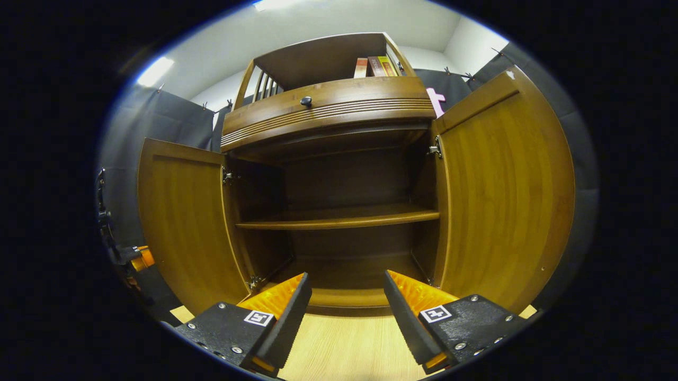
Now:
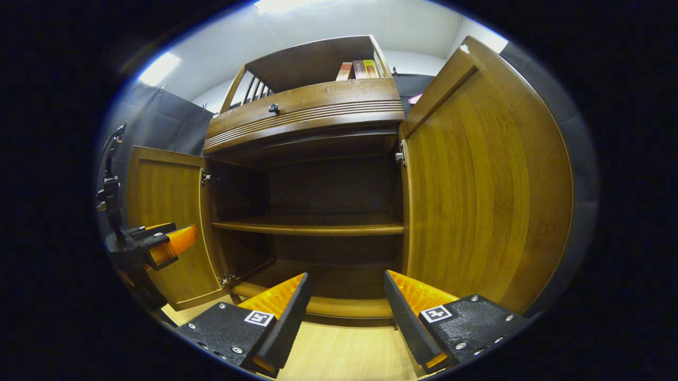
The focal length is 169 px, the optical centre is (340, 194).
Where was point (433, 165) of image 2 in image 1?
[474, 158]
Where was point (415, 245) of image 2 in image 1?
[454, 228]
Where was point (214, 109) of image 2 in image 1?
[215, 108]
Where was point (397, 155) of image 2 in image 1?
[431, 148]
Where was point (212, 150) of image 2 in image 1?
[231, 146]
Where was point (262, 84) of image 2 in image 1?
[271, 80]
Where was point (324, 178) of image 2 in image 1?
[343, 171]
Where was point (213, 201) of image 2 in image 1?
[233, 201]
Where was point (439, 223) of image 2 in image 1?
[482, 206]
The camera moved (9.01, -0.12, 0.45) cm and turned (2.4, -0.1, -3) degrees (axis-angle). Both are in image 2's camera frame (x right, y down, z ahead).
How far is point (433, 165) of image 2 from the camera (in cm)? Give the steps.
In image 1: (474, 158)
Lens distortion: too large to triangulate
Depth ≈ 19.2 cm
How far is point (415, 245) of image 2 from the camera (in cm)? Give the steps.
In image 1: (454, 228)
Lens distortion: too large to triangulate
Depth ≈ 26.1 cm
